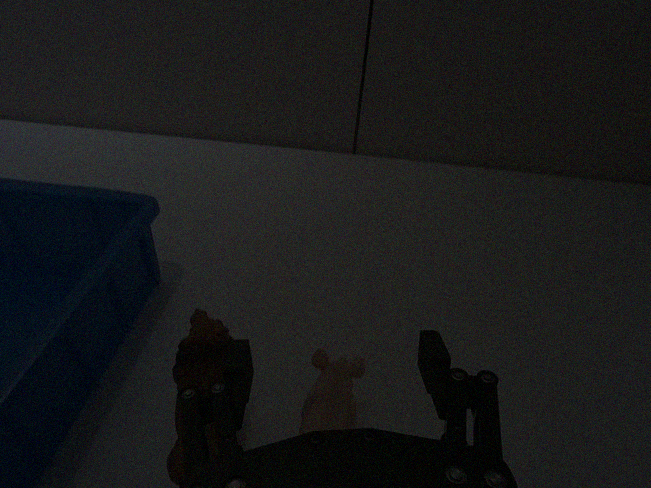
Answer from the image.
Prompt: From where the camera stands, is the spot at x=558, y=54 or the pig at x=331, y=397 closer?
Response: The pig at x=331, y=397.

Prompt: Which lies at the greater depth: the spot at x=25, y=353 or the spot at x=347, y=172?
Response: The spot at x=347, y=172.

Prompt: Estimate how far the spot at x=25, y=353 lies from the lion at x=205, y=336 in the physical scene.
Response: 3.2 in.

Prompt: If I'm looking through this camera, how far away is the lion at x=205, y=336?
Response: 8.0 in.

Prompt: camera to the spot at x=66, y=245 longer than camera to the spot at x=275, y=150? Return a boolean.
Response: False

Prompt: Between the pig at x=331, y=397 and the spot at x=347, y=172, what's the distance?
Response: 13.0 in.

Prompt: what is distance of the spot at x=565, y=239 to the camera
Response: 16.3 in.

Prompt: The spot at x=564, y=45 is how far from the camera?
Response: 16.9 in.

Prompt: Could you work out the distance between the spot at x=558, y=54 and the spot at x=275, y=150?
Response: 13.5 in.

